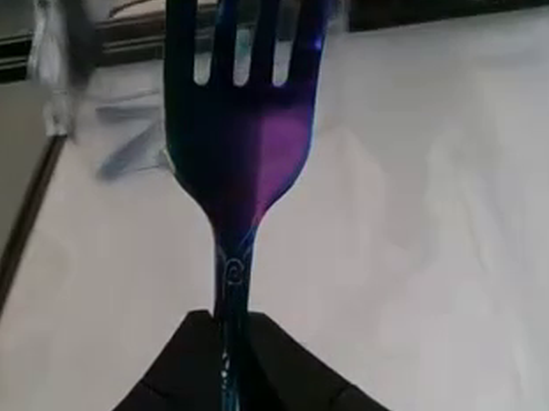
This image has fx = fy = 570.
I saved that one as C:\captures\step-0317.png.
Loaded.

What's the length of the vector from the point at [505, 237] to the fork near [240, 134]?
Looks like 366 millimeters.

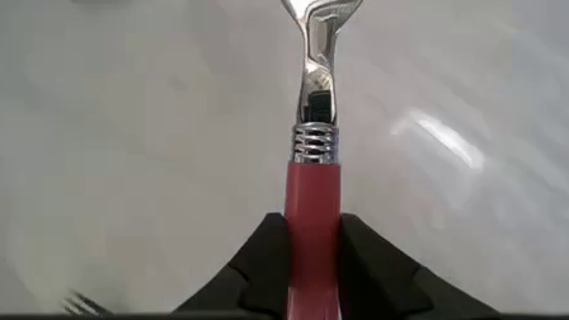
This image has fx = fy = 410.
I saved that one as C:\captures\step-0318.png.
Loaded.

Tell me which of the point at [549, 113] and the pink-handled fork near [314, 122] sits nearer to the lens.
Should be the pink-handled fork near [314, 122].

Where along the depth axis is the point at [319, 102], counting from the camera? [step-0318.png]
It's roughly 106 millimeters from the lens.

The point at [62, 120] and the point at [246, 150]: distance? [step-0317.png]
I'd say 534 millimeters.

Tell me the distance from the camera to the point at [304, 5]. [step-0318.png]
Maybe 112 millimeters.

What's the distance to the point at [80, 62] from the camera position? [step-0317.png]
It's roughly 619 millimeters from the lens.

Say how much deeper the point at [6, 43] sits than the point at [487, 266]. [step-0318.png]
155 millimeters, approximately.

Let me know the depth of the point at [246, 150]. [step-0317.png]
Looks like 99 millimeters.

